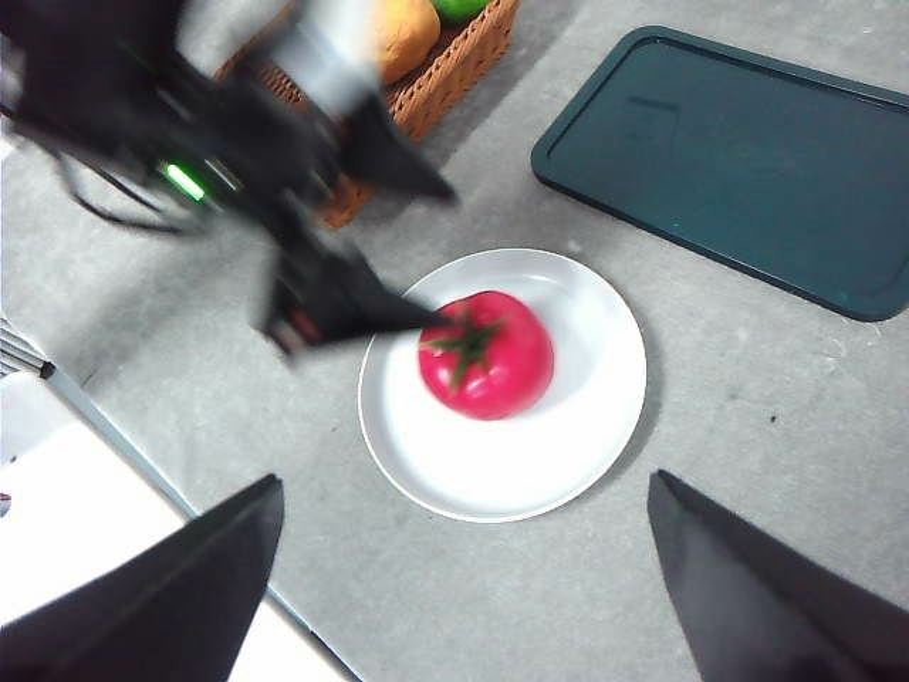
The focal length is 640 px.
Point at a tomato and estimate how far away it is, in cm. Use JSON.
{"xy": [487, 365], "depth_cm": 36.5}
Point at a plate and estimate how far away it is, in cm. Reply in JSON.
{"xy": [516, 468], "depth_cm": 38.9}
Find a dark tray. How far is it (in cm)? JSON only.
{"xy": [759, 162], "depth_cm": 43.2}
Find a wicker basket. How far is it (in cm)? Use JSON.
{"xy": [421, 98], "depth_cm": 46.1}
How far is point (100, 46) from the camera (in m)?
0.22
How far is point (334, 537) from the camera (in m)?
0.40
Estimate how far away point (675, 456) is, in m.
0.37
